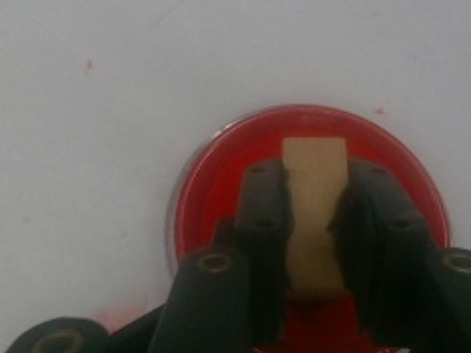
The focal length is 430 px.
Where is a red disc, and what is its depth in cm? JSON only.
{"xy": [324, 348], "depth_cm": 10.5}
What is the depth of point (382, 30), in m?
0.169
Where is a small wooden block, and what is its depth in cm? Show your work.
Pixel: (312, 156)
Edges: (314, 138), (314, 300)
Apparent span = 300 - 138 = 162 px
True span ≈ 3.6 cm
Depth = focal length · true span / apparent span = 430 · 3.6 / 162 = 9.6 cm
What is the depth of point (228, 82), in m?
0.151
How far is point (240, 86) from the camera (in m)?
0.151
